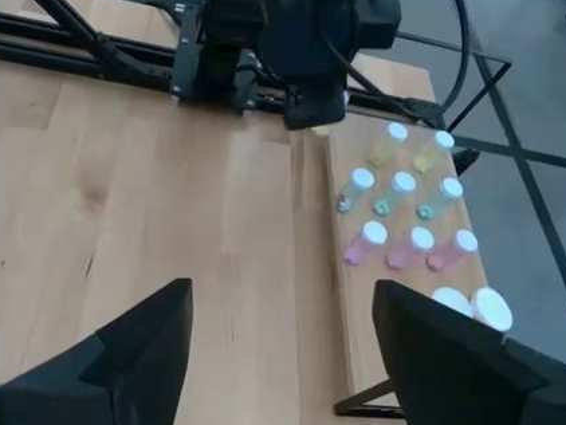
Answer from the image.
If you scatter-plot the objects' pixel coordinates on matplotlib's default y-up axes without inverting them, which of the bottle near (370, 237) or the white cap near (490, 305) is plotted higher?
the white cap

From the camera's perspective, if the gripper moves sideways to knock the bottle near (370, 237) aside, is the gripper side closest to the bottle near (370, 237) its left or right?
right

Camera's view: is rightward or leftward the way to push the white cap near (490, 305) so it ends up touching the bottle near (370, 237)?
leftward

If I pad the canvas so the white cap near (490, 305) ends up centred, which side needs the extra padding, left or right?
right

